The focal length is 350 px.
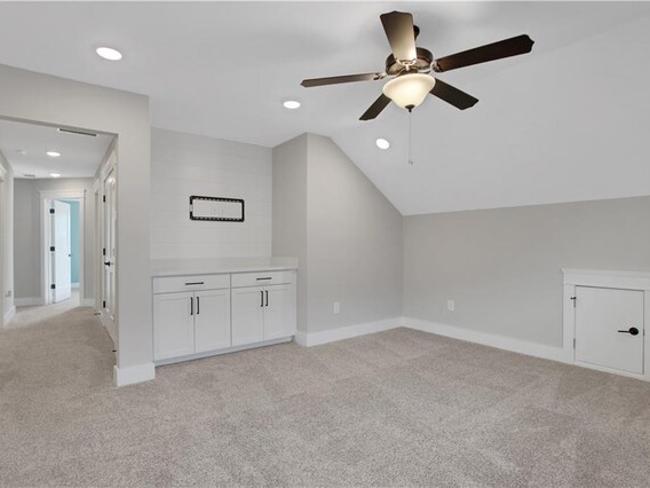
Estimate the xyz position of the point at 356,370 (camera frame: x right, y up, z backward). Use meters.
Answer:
(0.29, -1.17, -3.29)

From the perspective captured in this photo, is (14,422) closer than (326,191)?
Yes

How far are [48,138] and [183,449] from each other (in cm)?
396

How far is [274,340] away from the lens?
411 cm

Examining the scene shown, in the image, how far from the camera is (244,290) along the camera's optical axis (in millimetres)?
3839

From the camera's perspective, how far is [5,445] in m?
2.11

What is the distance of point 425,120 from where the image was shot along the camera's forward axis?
3371mm

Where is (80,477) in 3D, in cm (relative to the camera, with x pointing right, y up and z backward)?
(-125, -119, -183)

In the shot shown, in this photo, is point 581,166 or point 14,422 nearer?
point 14,422

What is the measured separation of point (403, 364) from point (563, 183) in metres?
2.28

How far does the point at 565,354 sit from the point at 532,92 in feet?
8.09

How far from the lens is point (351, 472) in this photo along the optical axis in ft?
6.05

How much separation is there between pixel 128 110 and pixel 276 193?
193 centimetres

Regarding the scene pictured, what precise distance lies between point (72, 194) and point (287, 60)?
6200 millimetres

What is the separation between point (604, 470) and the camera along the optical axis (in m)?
1.84

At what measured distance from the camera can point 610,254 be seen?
320 cm

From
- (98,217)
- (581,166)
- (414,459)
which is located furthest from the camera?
(98,217)

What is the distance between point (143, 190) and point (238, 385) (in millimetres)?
1842

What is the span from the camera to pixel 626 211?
3099mm

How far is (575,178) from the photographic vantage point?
318cm

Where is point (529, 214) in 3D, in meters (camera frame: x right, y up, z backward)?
(2.17, 0.31, -3.74)

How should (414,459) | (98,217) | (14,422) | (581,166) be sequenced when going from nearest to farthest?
(414,459)
(14,422)
(581,166)
(98,217)
